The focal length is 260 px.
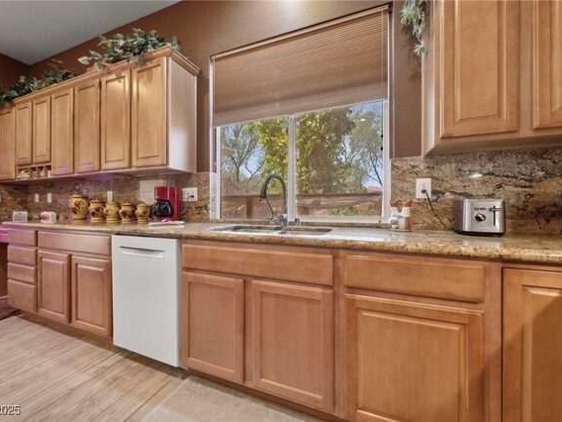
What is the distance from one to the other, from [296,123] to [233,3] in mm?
1182

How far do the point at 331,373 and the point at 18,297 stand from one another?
2.81 metres

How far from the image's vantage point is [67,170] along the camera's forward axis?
2.65 metres

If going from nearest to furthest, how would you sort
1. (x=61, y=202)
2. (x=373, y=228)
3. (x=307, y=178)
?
(x=373, y=228)
(x=307, y=178)
(x=61, y=202)

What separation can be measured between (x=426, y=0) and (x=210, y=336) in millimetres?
2258

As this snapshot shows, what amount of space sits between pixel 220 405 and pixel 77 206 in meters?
2.47

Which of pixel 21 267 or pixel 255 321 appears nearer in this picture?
pixel 255 321

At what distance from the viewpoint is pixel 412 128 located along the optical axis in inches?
66.7

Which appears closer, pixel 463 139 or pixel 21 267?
pixel 463 139

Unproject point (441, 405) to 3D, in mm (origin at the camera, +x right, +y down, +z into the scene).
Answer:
(638, 772, 1048)

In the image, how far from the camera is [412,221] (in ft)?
5.39

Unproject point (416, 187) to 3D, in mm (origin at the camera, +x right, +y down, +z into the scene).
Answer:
(850, -146, 1663)

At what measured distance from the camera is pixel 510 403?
96 cm

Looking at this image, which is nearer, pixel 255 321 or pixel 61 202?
pixel 255 321

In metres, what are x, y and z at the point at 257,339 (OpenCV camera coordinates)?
(-0.12, 0.66, 1.36)

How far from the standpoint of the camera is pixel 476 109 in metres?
1.24

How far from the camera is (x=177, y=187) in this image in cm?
241

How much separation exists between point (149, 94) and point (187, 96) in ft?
0.96

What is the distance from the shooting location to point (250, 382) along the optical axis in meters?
1.39

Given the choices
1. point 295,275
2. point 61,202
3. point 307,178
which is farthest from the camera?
point 61,202

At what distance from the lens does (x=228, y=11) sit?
2.25 m

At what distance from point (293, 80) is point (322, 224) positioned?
43.6 inches

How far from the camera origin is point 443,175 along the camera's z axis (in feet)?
5.24
